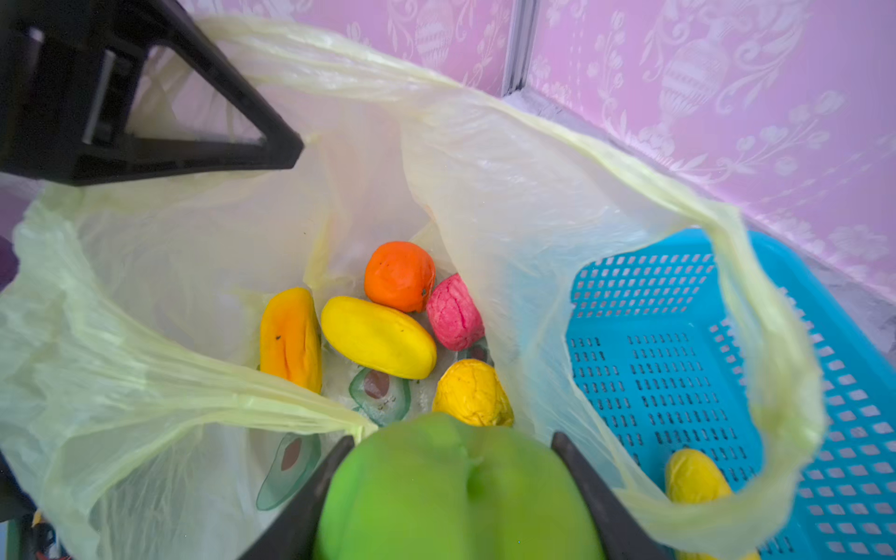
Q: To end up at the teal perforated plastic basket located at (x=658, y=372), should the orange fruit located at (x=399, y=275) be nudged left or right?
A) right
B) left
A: A
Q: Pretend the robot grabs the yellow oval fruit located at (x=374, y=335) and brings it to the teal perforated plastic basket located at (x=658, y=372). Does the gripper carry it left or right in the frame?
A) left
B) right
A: B
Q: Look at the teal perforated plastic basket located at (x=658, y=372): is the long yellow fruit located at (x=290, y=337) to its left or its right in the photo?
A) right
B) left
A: B
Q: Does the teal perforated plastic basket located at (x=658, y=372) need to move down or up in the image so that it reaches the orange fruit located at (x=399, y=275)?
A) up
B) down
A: A
